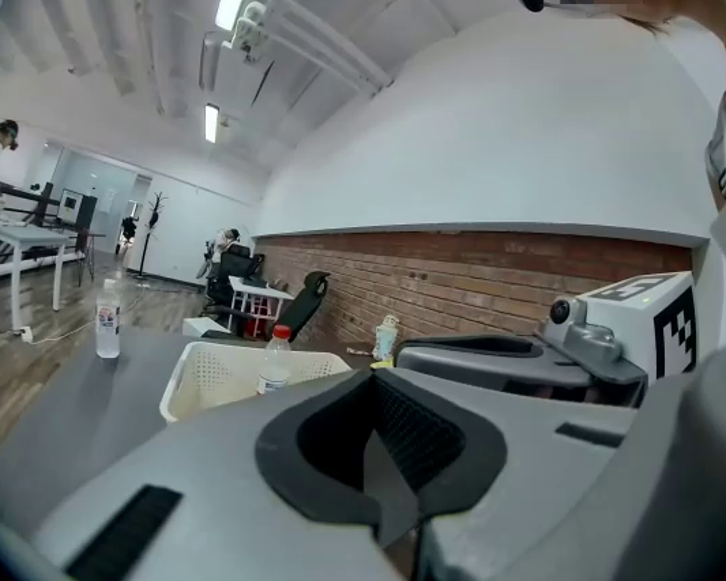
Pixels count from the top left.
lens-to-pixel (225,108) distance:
187 cm
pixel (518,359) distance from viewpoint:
9 cm
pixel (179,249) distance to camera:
346 cm
